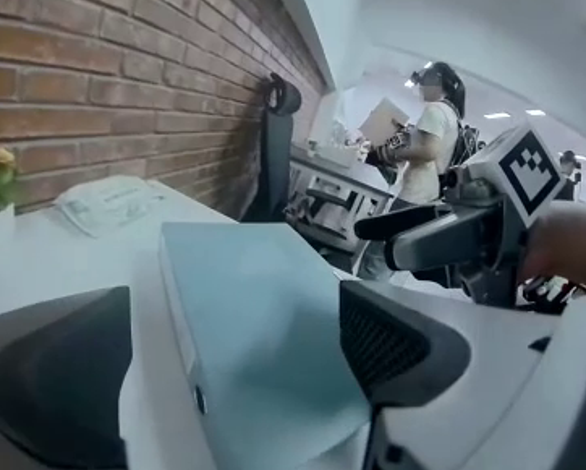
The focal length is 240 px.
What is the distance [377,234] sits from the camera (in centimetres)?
30.2

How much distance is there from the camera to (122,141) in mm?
397

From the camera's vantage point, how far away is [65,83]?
221mm

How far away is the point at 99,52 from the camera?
0.799 ft

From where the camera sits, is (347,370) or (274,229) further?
(274,229)

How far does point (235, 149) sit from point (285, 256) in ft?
2.390

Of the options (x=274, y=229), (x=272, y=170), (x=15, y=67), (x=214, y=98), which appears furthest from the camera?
(x=272, y=170)

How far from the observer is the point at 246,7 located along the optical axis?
1.791 ft

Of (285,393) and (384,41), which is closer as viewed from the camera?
(285,393)

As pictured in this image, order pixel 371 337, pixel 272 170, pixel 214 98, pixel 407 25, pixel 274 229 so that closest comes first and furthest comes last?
1. pixel 371 337
2. pixel 274 229
3. pixel 214 98
4. pixel 272 170
5. pixel 407 25

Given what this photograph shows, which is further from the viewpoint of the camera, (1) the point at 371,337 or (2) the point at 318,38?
(2) the point at 318,38

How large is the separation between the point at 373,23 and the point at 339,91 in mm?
870

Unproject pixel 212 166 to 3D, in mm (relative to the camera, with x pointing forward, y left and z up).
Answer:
(834, 290, 246)

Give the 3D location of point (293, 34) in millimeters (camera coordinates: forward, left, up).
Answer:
(997, -55, 1006)

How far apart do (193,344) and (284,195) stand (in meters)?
0.972

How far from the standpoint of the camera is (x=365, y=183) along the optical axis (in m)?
1.514

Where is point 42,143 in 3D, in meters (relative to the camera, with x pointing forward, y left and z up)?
(0.238, 0.385, 0.120)

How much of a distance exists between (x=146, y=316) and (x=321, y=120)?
273.8 centimetres

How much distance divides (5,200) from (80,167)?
187mm

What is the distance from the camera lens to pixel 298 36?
106.9 cm

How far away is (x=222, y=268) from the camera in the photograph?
306 millimetres

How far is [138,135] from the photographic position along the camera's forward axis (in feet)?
1.412

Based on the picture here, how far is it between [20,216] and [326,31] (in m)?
1.474
